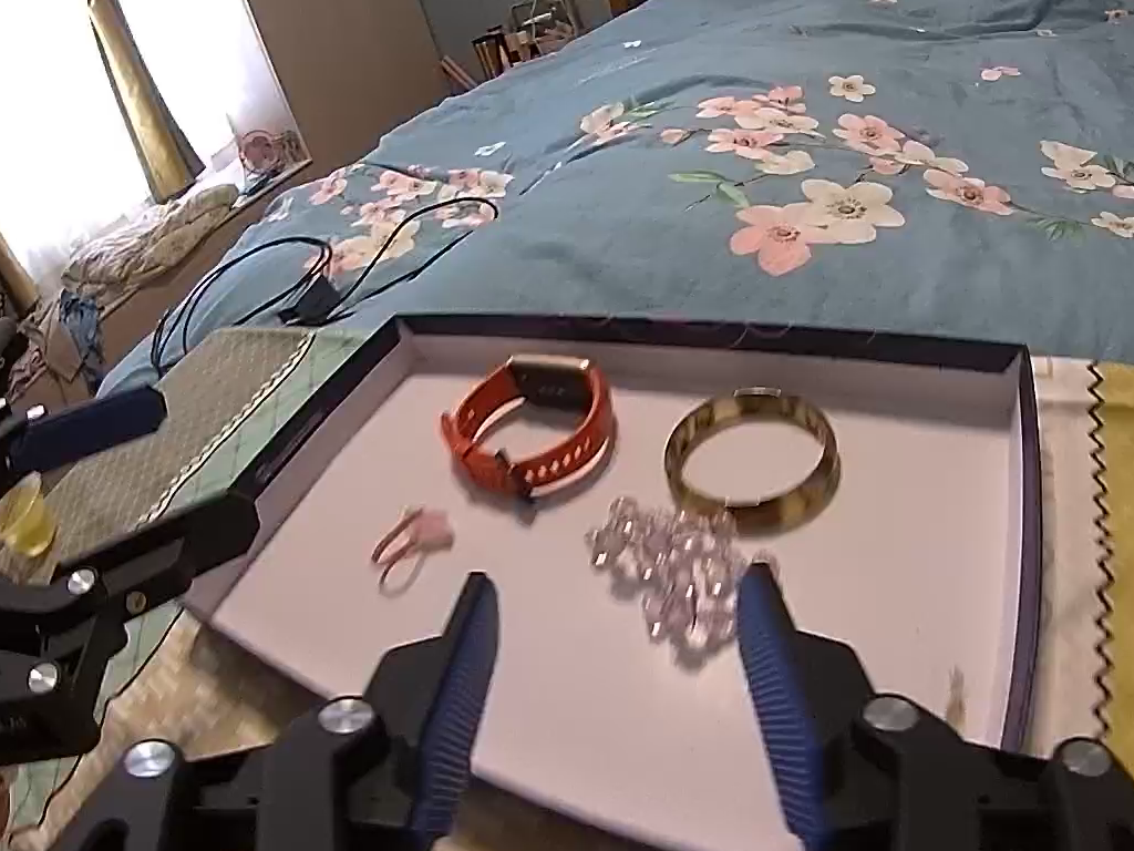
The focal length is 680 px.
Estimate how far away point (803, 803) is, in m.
0.07
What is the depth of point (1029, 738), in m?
0.14
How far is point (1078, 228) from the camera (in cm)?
44.6
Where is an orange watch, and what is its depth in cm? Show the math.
Location: (545, 381)
Edges: (459, 467), (604, 380)
Apparent span = √((604 − 459)² + (467 − 380)²) = 169 px
Actual span ≈ 6.6 cm
Distance from the camera = focal length × actual span / apparent span = 680 × 6.6 / 169 = 26.6 cm
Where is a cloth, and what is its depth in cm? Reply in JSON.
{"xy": [939, 132], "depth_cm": 64.5}
